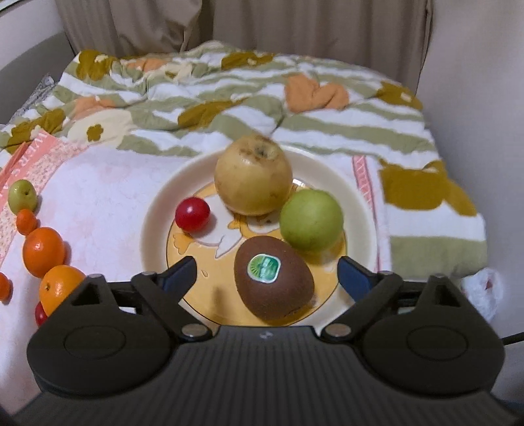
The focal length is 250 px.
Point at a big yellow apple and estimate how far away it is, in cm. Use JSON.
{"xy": [252, 175], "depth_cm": 19.4}
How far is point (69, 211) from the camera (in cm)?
24.1
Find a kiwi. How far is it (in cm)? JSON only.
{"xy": [273, 281], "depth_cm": 15.0}
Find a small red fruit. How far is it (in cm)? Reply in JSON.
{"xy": [192, 215], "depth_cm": 20.6}
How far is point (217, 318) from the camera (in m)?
0.17
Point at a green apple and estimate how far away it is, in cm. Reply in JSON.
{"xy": [311, 220], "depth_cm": 17.6}
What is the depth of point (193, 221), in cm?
20.6
